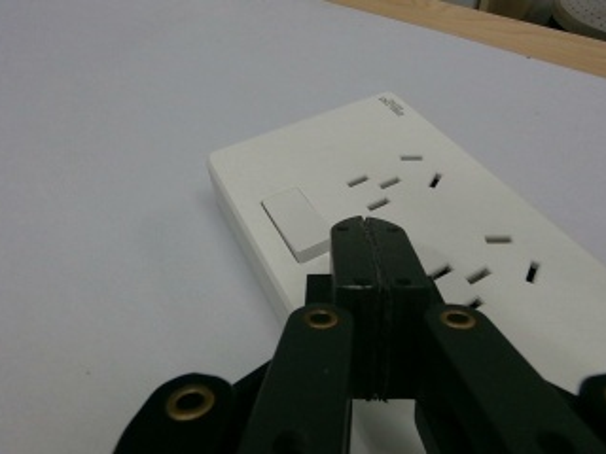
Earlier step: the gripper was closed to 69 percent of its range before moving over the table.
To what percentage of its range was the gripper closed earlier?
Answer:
69 percent
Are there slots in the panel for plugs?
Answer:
Yes, the panel has several plug slots.
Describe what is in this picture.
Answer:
A dark gripper with brass-coloured rings is in front of a white socket panel with a rocker switch, lying on a pale surface.
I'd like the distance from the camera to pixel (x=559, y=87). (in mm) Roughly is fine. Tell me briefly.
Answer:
It's 212 mm away.
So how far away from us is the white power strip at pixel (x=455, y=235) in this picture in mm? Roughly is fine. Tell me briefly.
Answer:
It's about 123 mm away.
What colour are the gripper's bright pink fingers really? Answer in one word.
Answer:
Black
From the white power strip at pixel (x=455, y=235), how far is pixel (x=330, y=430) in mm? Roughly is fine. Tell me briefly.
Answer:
Around 88 mm.
